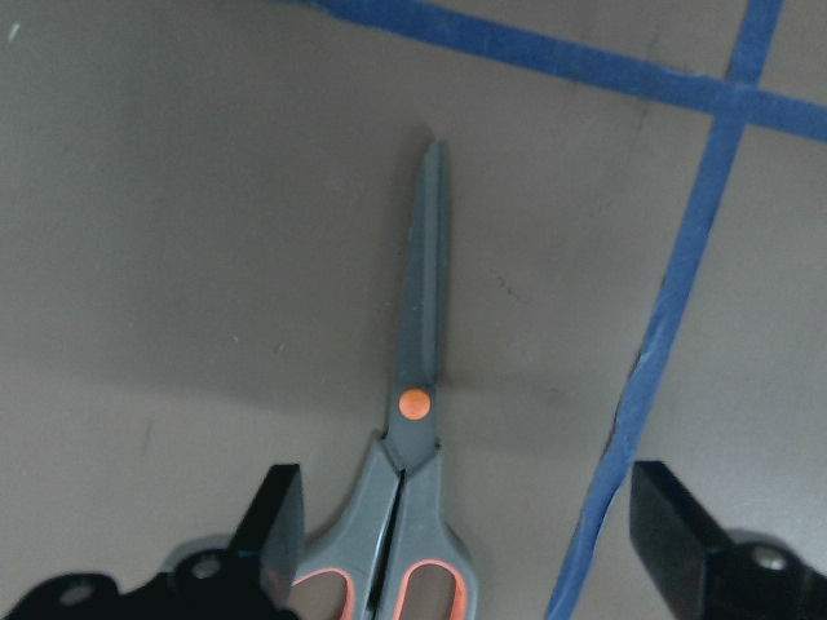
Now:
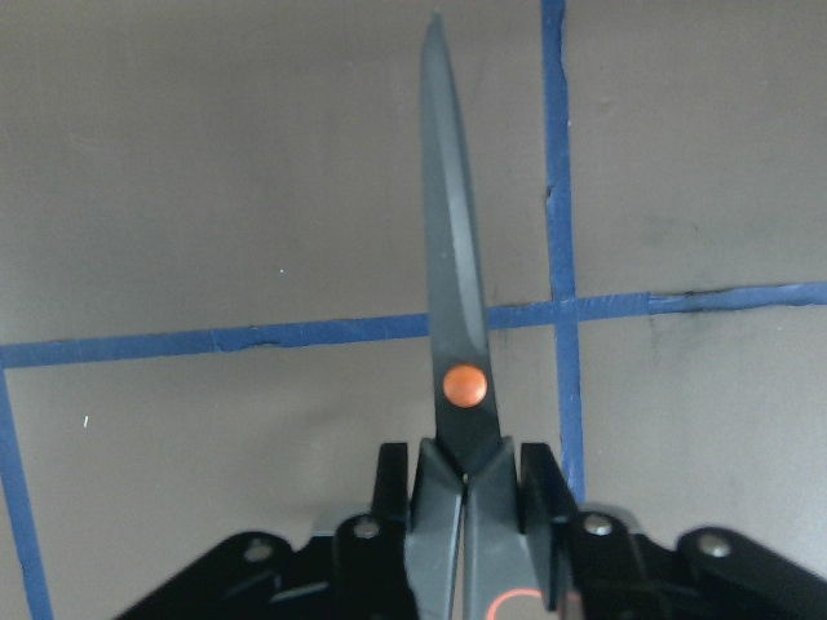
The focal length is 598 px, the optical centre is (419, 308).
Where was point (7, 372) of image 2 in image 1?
out of view
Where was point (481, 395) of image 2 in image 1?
moved
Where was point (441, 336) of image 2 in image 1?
moved
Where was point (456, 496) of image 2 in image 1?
moved
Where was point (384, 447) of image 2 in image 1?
on the gripper
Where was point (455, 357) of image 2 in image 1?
moved
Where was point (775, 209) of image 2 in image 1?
out of view
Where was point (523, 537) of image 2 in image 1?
moved
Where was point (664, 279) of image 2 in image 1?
out of view
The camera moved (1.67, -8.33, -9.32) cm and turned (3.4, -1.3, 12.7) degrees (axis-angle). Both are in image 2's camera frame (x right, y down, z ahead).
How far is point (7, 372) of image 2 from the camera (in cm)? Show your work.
Match in image 1: out of view, so can't triangulate
Estimated depth ≈ 24.6 cm
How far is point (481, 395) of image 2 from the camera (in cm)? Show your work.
Match in image 1: it moved, so can't triangulate
Estimated depth ≈ 14.6 cm
